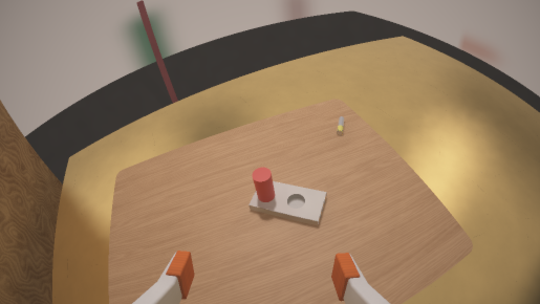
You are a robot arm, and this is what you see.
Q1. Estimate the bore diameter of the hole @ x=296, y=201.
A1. 1 inch

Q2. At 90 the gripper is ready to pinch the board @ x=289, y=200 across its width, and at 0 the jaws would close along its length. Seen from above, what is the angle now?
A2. 21 degrees

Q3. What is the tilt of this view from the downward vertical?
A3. 48 degrees

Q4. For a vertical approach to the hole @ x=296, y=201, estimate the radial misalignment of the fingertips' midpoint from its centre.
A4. 6 inches

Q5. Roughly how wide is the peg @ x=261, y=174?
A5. 1 inch

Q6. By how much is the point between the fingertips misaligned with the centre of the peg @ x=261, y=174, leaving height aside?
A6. 6 inches

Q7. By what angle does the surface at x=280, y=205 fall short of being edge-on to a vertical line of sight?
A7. 89 degrees

